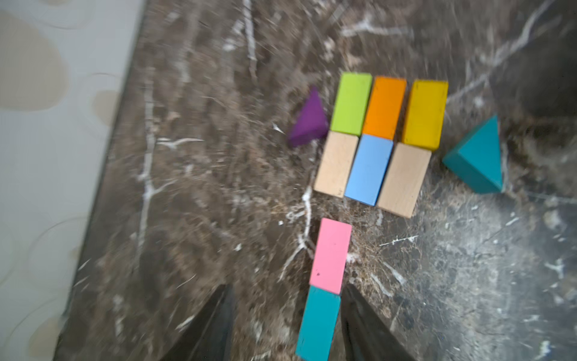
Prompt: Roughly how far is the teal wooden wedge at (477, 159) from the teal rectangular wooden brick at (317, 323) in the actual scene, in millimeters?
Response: Roughly 188 mm

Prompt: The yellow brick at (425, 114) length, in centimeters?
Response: Roughly 6.3 cm

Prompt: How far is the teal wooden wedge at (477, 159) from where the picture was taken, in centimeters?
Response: Roughly 15.9 cm

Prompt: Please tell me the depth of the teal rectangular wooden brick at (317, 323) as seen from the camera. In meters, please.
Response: Roughly 0.186 m

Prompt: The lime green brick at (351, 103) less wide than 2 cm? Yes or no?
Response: No

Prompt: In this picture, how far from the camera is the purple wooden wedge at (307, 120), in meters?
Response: Roughly 0.201 m

